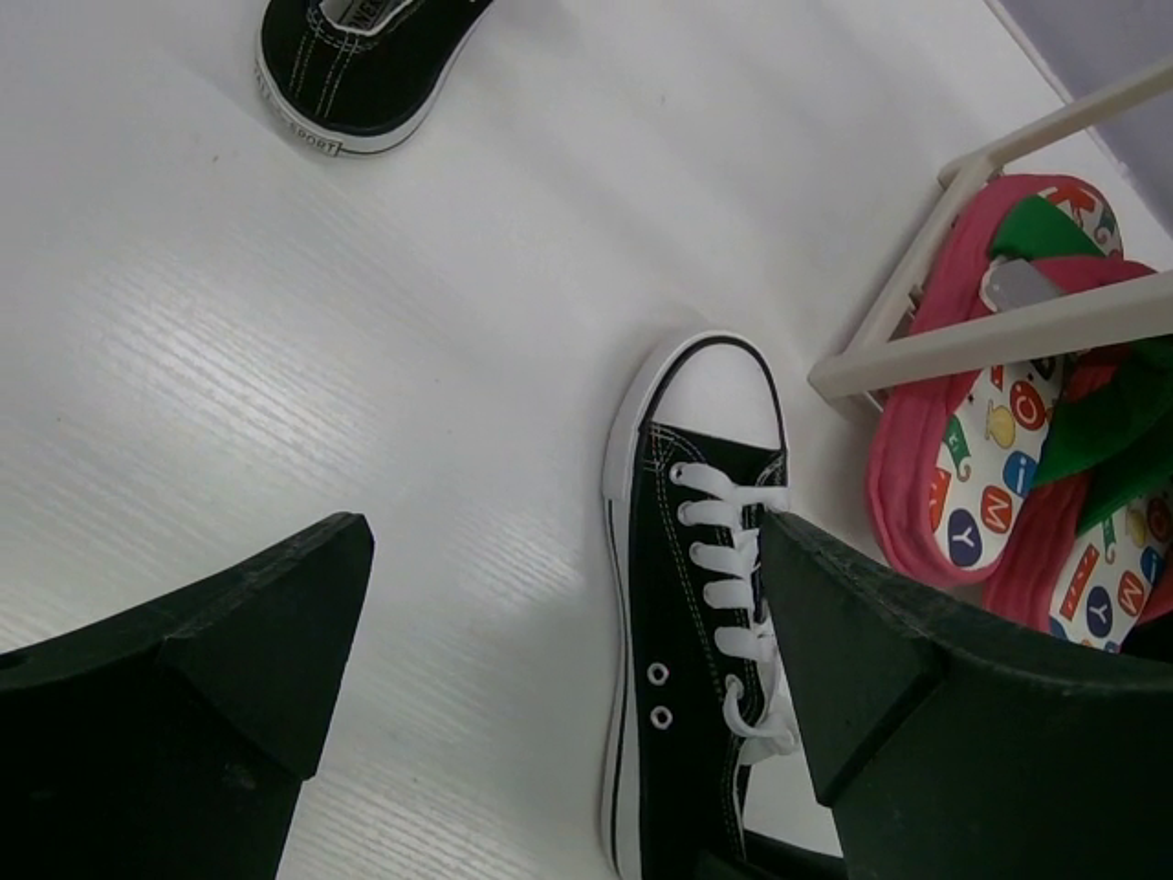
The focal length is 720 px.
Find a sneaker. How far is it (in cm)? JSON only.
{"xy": [352, 72], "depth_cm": 23.6}
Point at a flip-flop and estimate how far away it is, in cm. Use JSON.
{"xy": [959, 439], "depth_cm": 33.1}
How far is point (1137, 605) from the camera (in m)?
0.38
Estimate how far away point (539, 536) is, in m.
0.32
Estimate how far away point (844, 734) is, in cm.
10.5
